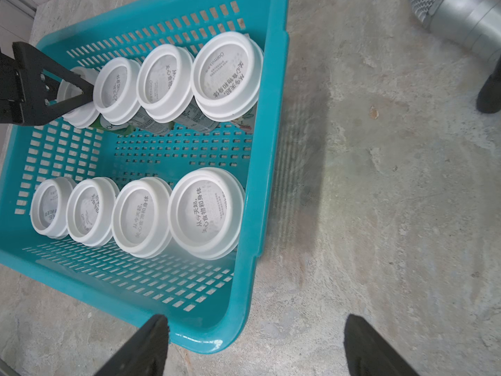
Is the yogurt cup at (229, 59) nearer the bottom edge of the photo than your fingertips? no
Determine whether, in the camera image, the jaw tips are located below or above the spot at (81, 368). above
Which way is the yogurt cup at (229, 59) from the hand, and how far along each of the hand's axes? left: 2.6 cm; up: 9.1 cm; forward: 17.9 cm
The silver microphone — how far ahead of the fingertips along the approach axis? 15.4 cm
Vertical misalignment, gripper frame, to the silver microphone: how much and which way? up: 12.5 cm
